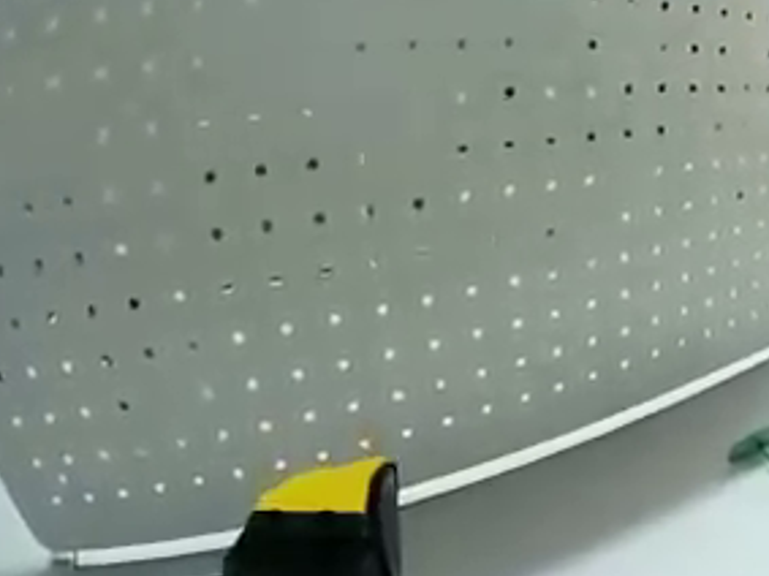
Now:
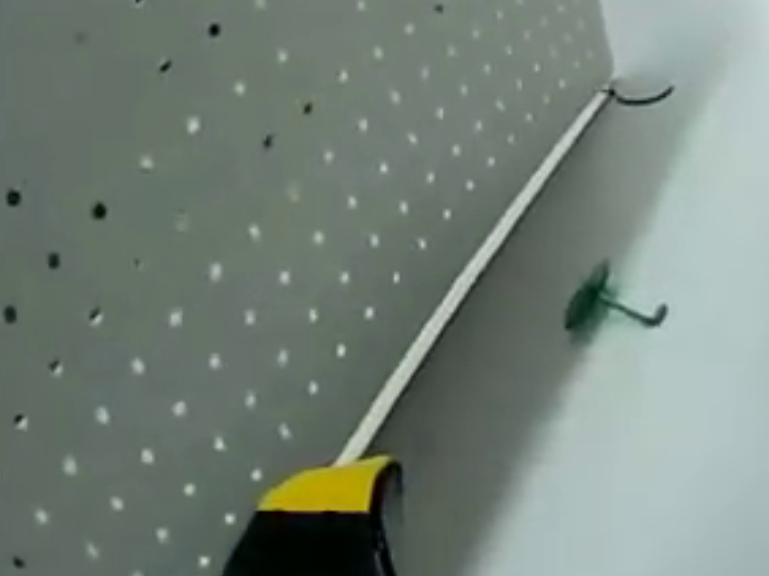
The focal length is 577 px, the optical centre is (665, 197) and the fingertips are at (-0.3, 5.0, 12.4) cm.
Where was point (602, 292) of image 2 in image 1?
[768, 447]
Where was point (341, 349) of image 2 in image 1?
[525, 396]
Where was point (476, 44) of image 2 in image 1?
[734, 239]
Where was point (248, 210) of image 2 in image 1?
[516, 266]
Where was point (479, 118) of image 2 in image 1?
[712, 296]
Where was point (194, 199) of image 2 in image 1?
[482, 237]
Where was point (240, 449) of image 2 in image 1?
[409, 409]
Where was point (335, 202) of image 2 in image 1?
[579, 297]
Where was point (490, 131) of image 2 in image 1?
[716, 310]
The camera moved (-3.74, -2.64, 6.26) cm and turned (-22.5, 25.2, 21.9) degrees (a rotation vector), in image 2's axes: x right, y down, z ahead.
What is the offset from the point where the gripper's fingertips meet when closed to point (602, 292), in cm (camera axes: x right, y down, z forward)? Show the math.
Same point in image 1: (768, 447)
Lens distortion: too large to triangulate
Depth ≈ 31.0 cm
Right of the camera = (x - centre x) · depth / focal length = (602 - 665) · 31.0 / 577 = -3.4 cm
Down from the camera = (y - centre y) · depth / focal length = (292 - 197) · 31.0 / 577 = 5.1 cm
From the fingertips = (right, down, depth) - fingertips = (-3.4, 5.1, 31.0) - (-0.3, 5.0, 12.4) = (-3.1, 0.1, 18.6) cm
Between the fingers? no
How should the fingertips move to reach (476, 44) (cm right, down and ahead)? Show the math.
Same point in image 1: (734, 239)
Lens distortion: too large to triangulate
Depth ≈ 32.3 cm
Right of the camera ≈ -11.3 cm
Down from the camera ≈ -9.1 cm
From the fingertips = (right, down, depth) - fingertips = (-11.3, -9.1, 32.3) - (-0.3, 5.0, 12.4) = (-11.0, -14.1, 19.9) cm
Between the fingers? no
